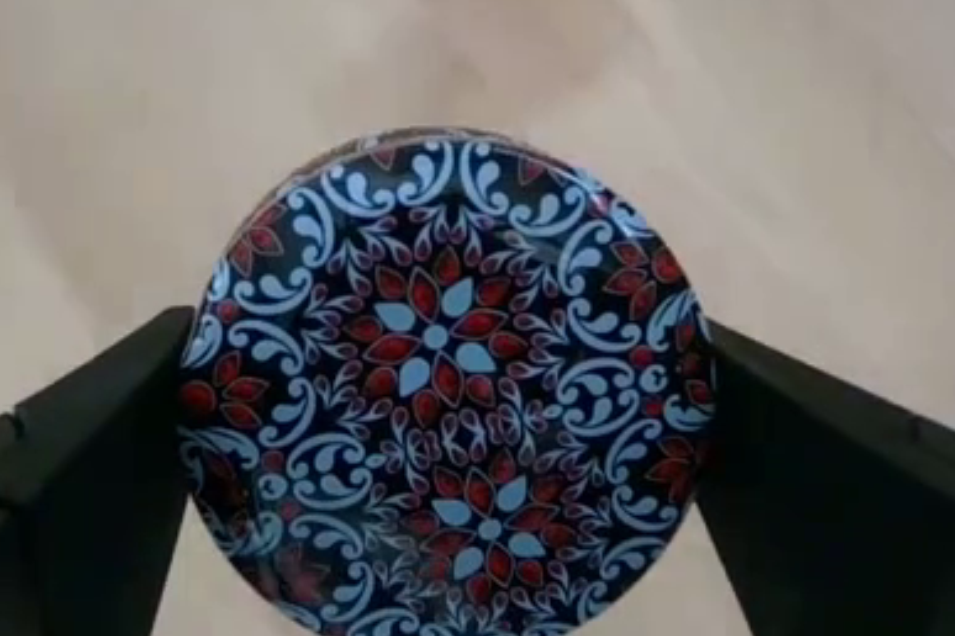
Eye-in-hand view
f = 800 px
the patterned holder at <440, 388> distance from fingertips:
0.02m.
